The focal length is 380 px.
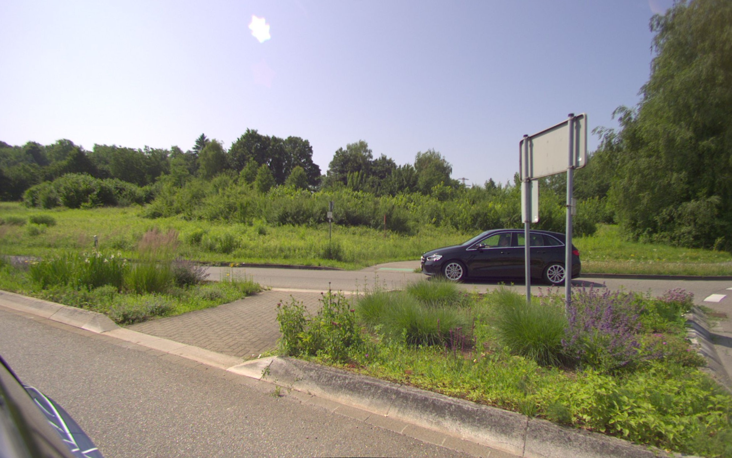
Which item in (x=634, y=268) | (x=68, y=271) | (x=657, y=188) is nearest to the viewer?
(x=68, y=271)

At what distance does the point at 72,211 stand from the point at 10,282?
41436mm

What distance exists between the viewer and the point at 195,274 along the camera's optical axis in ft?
29.4

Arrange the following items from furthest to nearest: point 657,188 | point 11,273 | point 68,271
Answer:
point 657,188, point 11,273, point 68,271

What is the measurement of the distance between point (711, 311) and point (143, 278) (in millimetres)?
10619

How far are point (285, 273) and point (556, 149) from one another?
9.13 metres

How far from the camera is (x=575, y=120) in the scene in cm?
558

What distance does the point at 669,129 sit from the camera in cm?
2484

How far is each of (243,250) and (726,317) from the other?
51.8ft

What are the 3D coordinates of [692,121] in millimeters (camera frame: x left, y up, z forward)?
(-21108, 6534, 24142)

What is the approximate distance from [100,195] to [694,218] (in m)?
57.2

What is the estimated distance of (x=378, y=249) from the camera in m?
20.6

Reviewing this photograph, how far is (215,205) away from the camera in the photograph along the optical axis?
103ft

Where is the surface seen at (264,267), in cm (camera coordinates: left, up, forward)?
(373, -149, 1470)

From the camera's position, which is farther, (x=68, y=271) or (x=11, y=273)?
(x=11, y=273)

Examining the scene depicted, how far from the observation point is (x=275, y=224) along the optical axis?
90.2 ft

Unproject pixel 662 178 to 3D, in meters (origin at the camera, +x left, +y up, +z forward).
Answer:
(-20.43, 3.27, 25.73)

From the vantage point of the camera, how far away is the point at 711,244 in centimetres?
2346

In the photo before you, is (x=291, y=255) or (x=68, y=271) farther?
(x=291, y=255)

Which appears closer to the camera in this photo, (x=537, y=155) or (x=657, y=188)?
(x=537, y=155)

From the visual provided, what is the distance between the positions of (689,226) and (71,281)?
101 feet

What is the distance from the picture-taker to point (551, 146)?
20.5ft

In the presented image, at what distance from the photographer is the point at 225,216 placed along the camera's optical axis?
31.1 m
